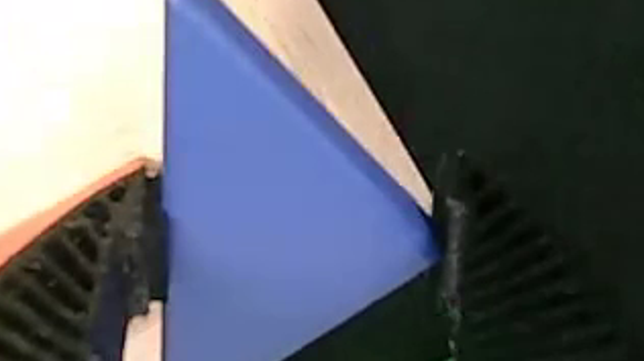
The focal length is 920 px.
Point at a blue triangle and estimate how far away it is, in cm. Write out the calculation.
Location: (294, 231)
Endpoints: (163, 197), (410, 199)
Span in pixels = sqrt((410 - 163)^2 + (199 - 197)^2) = 247 px
True span: about 3.5 cm
Distance from the camera = focal length * true span / span in pixels = 920 * 3.5 / 247 = 13.0 cm
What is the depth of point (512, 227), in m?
0.116
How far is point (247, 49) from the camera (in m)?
0.127
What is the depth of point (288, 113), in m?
0.127
